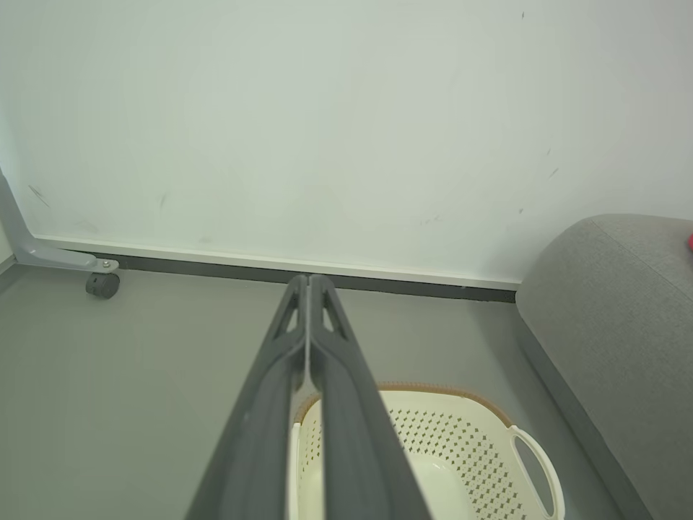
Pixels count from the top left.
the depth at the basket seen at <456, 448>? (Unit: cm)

about 52.8 centimetres

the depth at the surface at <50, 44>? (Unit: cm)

about 51.1 centimetres

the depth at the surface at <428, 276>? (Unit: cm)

about 83.6 centimetres

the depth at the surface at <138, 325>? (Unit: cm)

about 63.6 centimetres

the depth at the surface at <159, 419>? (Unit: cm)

about 50.7 centimetres

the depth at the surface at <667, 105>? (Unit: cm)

about 68.8 centimetres

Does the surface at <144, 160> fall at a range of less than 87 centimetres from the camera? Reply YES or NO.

YES

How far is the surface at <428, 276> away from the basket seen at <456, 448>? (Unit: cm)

about 39.3 centimetres

